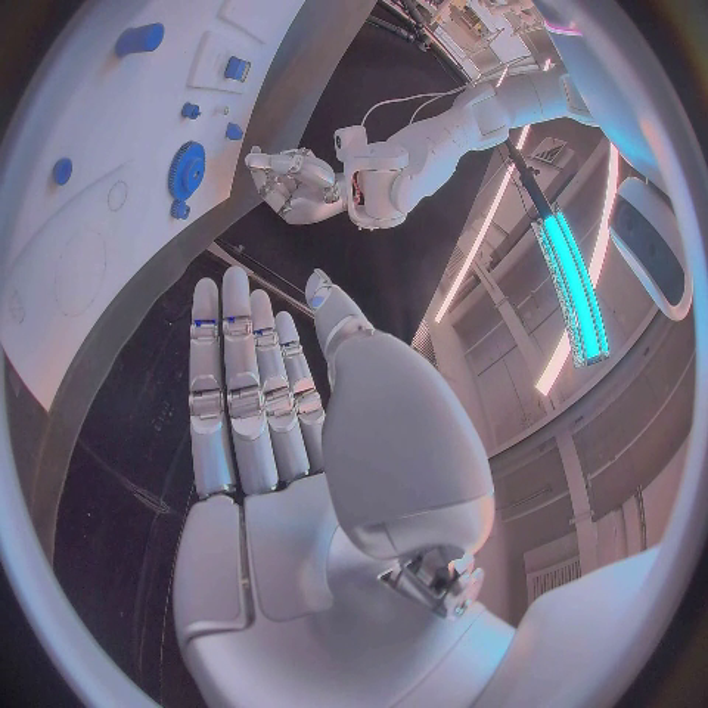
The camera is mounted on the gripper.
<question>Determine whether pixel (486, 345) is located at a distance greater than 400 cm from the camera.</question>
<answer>no</answer>
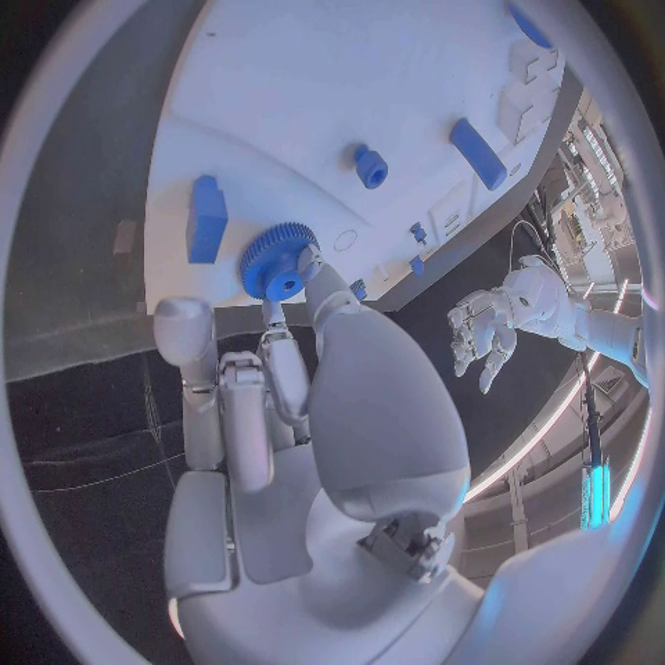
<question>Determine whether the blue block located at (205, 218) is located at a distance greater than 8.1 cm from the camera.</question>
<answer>no</answer>
